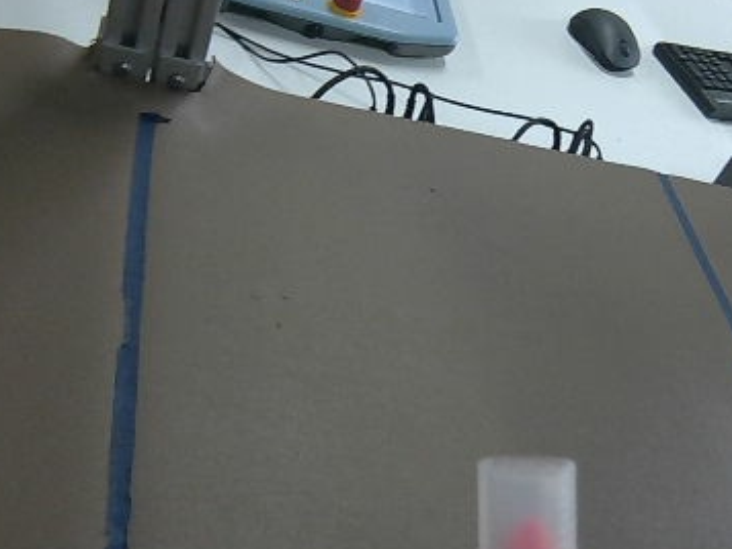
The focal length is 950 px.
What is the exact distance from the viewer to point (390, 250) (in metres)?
0.583

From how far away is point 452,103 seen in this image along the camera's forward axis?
930mm

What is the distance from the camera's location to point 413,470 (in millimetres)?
474

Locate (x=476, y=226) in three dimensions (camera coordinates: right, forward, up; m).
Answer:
(0.074, 0.629, 0.032)

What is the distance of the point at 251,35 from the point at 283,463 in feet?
1.772

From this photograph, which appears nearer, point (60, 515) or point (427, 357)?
point (60, 515)

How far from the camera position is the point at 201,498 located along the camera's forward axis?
429mm

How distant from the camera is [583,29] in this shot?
1.122m

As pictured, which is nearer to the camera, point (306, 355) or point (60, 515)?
point (60, 515)

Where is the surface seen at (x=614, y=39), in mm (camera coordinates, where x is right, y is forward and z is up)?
(295, 1103, 280)

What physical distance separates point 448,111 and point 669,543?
0.526 meters

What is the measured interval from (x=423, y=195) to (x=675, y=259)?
0.648ft

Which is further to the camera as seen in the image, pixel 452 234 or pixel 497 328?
pixel 452 234

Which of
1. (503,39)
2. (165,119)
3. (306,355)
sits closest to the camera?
(306,355)

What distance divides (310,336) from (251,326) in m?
0.032

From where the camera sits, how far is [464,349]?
54.6cm

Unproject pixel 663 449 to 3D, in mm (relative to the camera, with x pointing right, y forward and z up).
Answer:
(170, 539, -101)

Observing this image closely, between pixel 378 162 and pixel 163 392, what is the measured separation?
0.246m

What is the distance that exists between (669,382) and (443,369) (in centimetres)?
15.6

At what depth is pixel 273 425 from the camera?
0.467 meters

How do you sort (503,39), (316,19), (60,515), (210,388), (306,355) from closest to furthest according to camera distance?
(60,515), (210,388), (306,355), (316,19), (503,39)

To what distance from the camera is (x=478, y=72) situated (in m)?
0.991

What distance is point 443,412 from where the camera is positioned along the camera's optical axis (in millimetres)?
506
